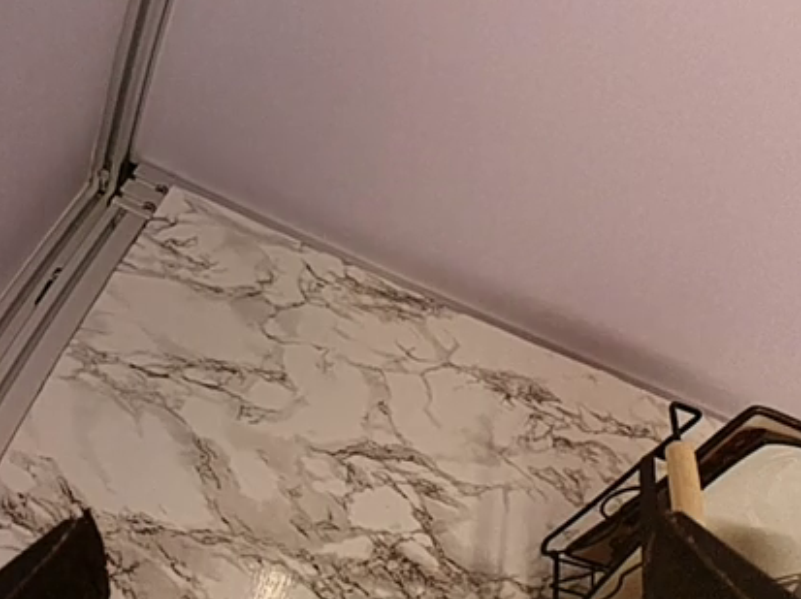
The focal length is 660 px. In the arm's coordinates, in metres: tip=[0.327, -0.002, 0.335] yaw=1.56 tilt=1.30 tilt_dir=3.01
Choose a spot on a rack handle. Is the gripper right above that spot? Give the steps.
Rack handle: pixel (679, 456)
Where the gripper would land: below the image
Offset right in the image ≈ 0.260 m
Offset up in the image ≈ 0.130 m
Image right, in the arm's axes = (cos(yaw), sin(yaw)) = (cos(1.56), sin(1.56)) = (0.011, 1.000)
Image up, in the arm's axes = (-sin(yaw), cos(yaw)) = (-1.000, 0.011)
Move = offset right × image right + offset up × image up = 0.260 × (0.011, 1.000) + 0.130 × (-1.000, 0.011) = (-0.127, 0.261) m
New position = tip + move = (0.327, -0.002) + (-0.127, 0.261) = (0.200, 0.259) m
Distance to move = √((-0.127)² + 0.261²) = 0.290 m
Lined up (within 0.02 m)? 0.290 ≥ 0.02, so no
